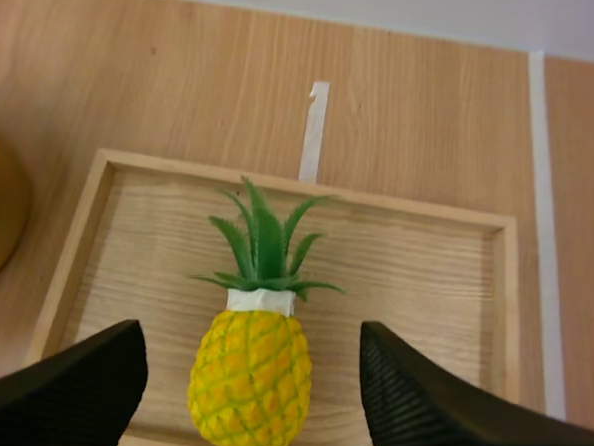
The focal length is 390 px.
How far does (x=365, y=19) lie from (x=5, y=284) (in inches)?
12.21

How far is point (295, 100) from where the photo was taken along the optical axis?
283mm

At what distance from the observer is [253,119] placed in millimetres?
276

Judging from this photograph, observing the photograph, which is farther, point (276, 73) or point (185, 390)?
point (276, 73)

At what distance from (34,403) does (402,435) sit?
71mm

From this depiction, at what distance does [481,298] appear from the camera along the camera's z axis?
0.235 m

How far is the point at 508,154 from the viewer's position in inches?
10.85

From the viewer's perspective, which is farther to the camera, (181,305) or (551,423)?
(181,305)

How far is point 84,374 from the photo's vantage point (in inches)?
3.28

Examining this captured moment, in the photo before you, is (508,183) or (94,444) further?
(508,183)

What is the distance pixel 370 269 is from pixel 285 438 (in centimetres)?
10.9

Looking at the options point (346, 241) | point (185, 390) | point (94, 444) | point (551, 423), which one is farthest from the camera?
point (346, 241)

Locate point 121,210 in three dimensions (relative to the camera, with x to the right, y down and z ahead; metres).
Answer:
(-0.110, -0.008, 0.243)

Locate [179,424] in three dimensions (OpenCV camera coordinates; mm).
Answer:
(-64, 110, 207)

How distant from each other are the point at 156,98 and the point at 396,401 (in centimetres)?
26.4

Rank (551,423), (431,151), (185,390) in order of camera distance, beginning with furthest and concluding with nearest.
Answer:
(431,151) → (185,390) → (551,423)

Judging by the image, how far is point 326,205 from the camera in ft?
0.808

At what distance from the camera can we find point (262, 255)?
0.609ft

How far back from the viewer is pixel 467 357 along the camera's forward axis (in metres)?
0.224

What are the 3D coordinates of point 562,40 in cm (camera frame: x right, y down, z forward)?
(19.9, -13.7, 29.2)

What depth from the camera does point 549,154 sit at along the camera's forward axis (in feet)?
0.908

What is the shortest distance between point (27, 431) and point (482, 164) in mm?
283

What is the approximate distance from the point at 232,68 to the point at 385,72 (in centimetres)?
11.4
